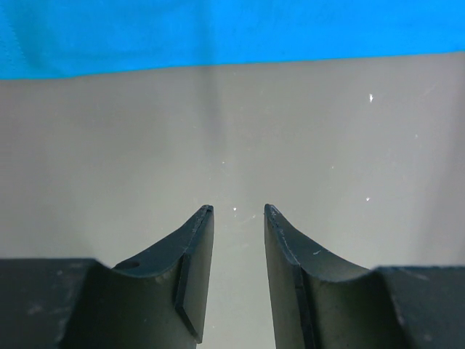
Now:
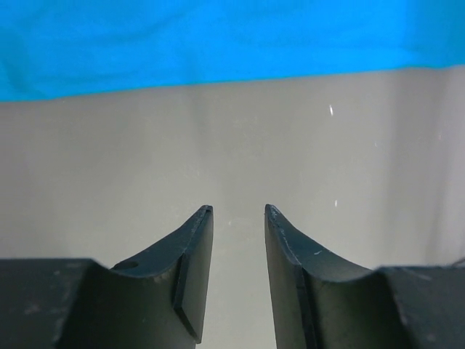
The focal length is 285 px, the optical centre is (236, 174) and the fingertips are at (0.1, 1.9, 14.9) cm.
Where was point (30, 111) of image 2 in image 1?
[48, 90]
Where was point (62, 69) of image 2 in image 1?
[79, 44]
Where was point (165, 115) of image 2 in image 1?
[179, 100]
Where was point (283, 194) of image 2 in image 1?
[305, 191]
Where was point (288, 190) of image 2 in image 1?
[311, 187]
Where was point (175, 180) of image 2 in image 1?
[190, 174]
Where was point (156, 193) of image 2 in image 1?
[171, 188]
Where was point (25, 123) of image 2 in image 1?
[43, 104]
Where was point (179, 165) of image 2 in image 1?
[194, 158]
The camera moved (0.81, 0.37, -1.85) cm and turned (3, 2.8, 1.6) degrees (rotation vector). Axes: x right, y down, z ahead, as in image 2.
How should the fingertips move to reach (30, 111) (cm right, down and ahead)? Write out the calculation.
In image 1: (48, 90)
Lens distortion: small
Corrected for the turn = (48, 90) rotated by (-3, -2.8, -1.6) degrees = (28, 109)
Parallax in x = 28 - 30 = -2 px, too small to triangulate
Depth by eye ≈ 18.5 cm
Right of the camera ≈ -13.6 cm
Down from the camera ≈ -4.2 cm
From the fingertips = (right, down, depth) - fingertips = (-13.6, -4.2, 18.5) - (0.1, 1.9, 14.9) = (-13.7, -6.1, 3.6) cm
Is that point where the fingertips would close? no
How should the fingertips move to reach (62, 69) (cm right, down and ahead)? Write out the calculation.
In image 1: (79, 44)
Lens distortion: small
Corrected for the turn = (79, 44) rotated by (-3, -2.8, -1.6) degrees = (61, 63)
Parallax in y = 63 - 69 = -6 px, too small to triangulate
Depth by eye ≈ 18.2 cm
Right of the camera ≈ -11.3 cm
Down from the camera ≈ -6.8 cm
From the fingertips = (right, down, depth) - fingertips = (-11.3, -6.8, 18.2) - (0.1, 1.9, 14.9) = (-11.4, -8.7, 3.3) cm
Is that point where the fingertips would close? no
